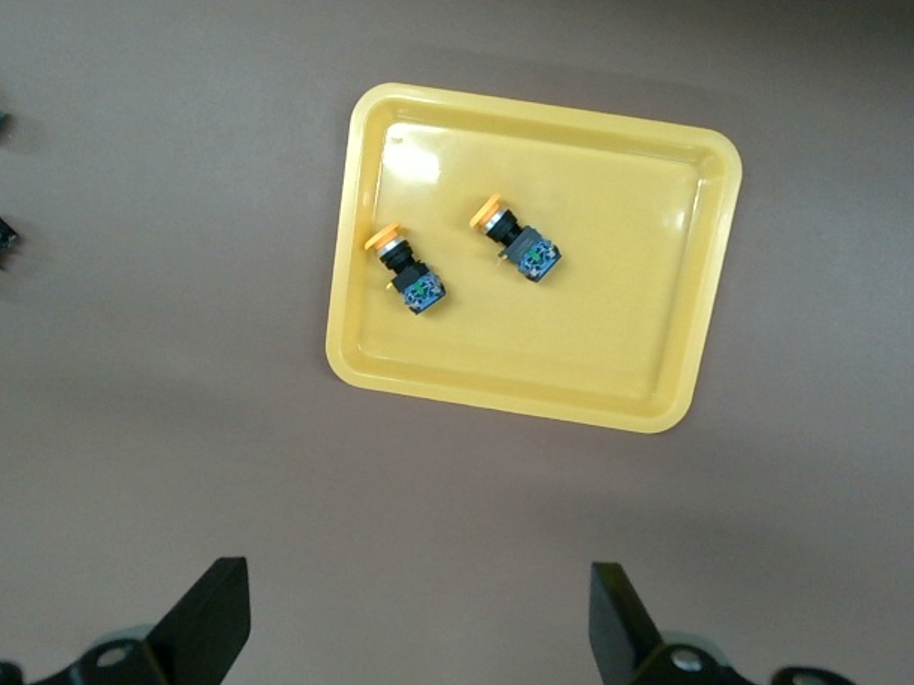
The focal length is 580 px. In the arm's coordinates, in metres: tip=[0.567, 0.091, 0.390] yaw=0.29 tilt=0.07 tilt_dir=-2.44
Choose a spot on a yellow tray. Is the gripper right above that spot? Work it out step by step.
Yellow tray: pixel (625, 301)
Going straight down, the gripper lands at: (475, 365)
Gap right in the picture ≈ 0.139 m
Gap up in the picture ≈ 0.059 m
Picture right, in the arm's axes = (cos(yaw), sin(yaw)) = (cos(0.29), sin(0.29)) = (0.958, 0.286)
Picture up, in the arm's axes = (-sin(yaw), cos(yaw)) = (-0.286, 0.958)
Move = gap right * picture right + gap up * picture up = 0.139 * (0.958, 0.286) + 0.059 * (-0.286, 0.958) = (0.116, 0.096) m
New position = tip + move = (0.567, 0.091) + (0.116, 0.096) = (0.683, 0.187) m
Distance to move = sqrt(0.116^2 + 0.096^2) = 0.151 m
Lined up (within 0.02 m)? 0.151 >= 0.02, so no
